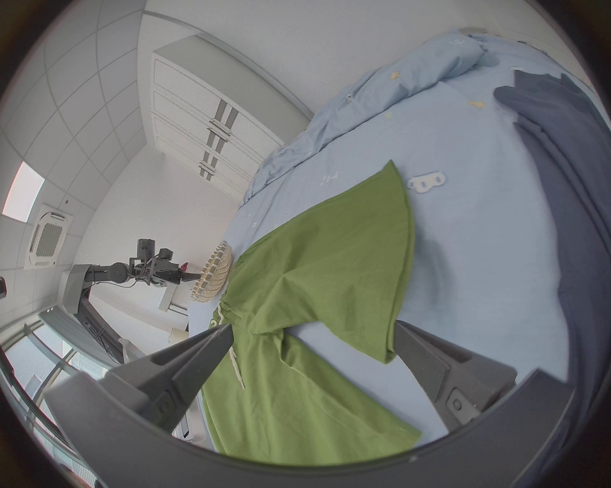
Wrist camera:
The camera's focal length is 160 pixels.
how about the point at 270,353, is it farther than 13 centimetres from the camera
Answer yes or no.
Yes
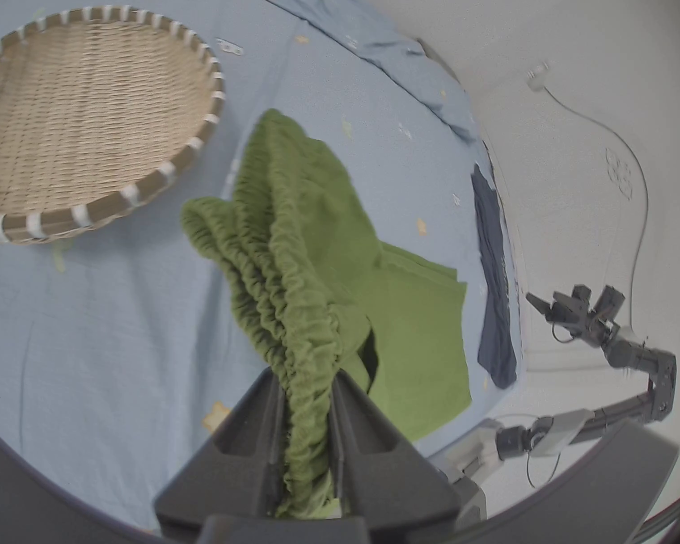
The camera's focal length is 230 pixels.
how about the point at 386,321, is it farther than 20 centimetres from the camera
Answer yes or no.
Yes
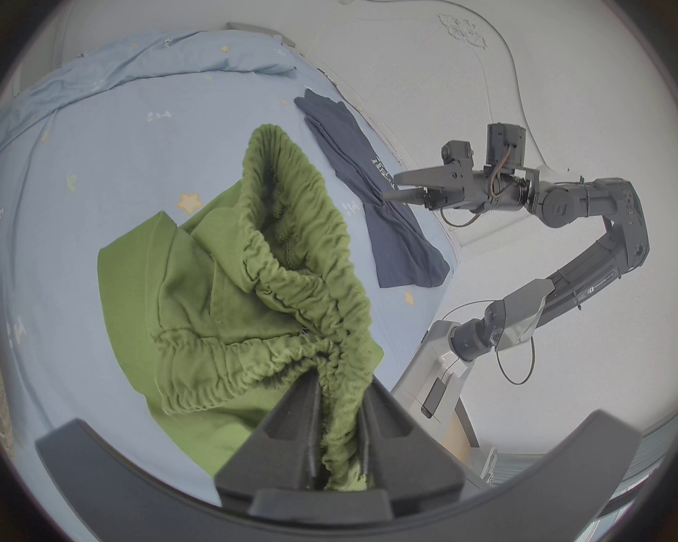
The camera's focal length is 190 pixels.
how about the point at 346,153, is it farther than 100 centimetres from the camera
Answer yes or no.
No
